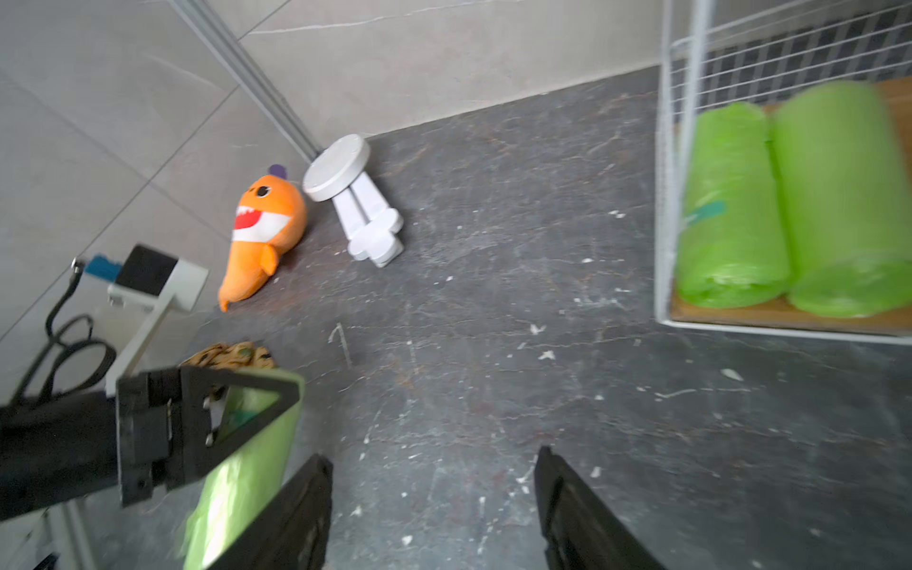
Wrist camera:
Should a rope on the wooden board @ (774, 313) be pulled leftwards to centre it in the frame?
yes
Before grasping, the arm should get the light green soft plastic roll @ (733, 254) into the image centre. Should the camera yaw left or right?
right
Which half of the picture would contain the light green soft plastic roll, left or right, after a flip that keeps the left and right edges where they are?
right
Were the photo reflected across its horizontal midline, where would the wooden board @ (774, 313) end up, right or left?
right
